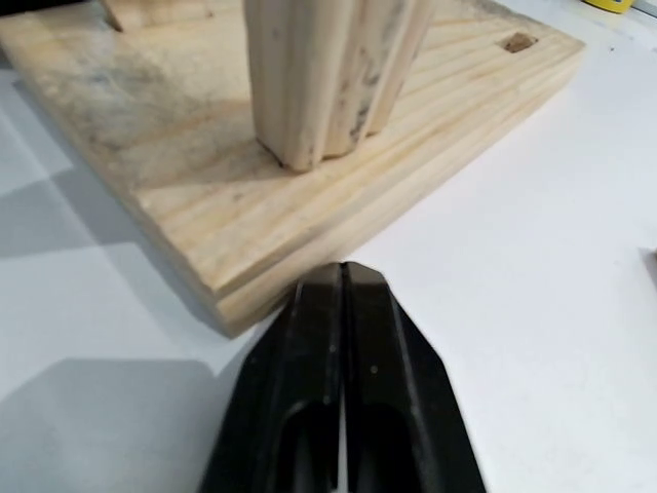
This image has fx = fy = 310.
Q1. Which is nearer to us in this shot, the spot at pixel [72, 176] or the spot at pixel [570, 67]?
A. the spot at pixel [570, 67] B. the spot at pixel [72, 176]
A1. B. the spot at pixel [72, 176]

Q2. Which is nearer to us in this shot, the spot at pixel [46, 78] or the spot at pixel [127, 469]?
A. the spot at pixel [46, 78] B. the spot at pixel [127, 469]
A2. B. the spot at pixel [127, 469]

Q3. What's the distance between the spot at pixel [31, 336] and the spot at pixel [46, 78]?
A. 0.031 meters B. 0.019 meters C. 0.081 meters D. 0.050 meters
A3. C. 0.081 meters

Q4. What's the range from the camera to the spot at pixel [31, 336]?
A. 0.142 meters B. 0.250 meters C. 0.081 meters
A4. C. 0.081 meters

